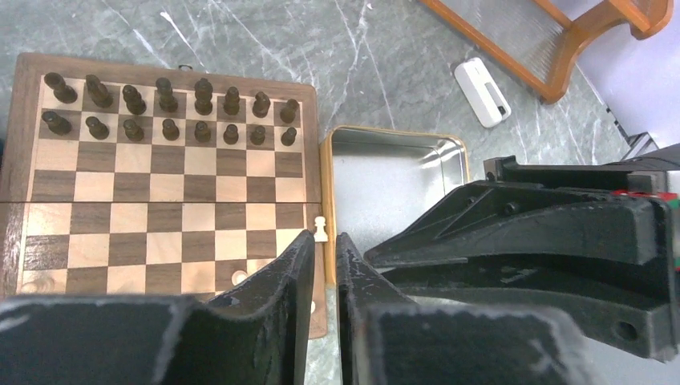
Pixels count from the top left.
Question: Question for the scene: gripper goes 2 inches ahead in its facing direction — is the board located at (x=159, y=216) still beyond it?
Answer: yes

Question: Do you need to move left to be aligned with the board?
Answer: yes

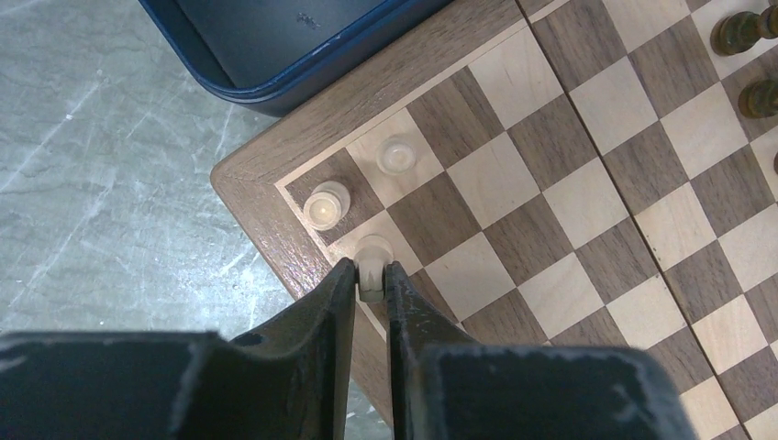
Question: Question for the scene: gripper goes 2 inches ahead in its facing direction — is the navy tray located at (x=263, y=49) still beyond it?
Answer: yes

Question: Do you need to move left to be aligned with the navy tray?
Answer: yes

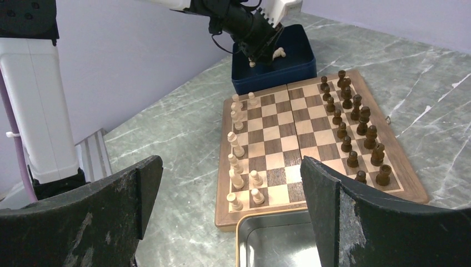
Question: Question for the scene: gripper goes 10 inches ahead in its facing direction — is the navy tray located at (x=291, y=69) still beyond it?
Answer: yes

Question: Do you need to move left to be aligned with the navy tray?
Answer: no

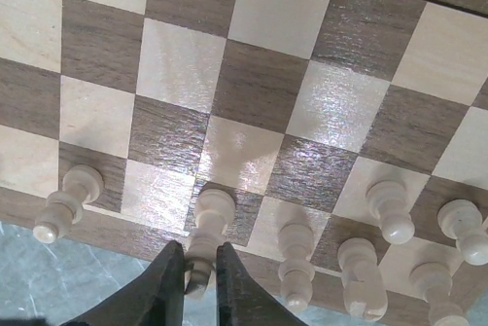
Question: Question for the scene: gripper goes 0.6 inches ahead in its facing direction — is the pale chessmen located at (x=82, y=188) still beyond it?
Answer: yes

Question: Do you need to move left to be aligned with the pale chessmen located at (x=82, y=188)?
Answer: yes

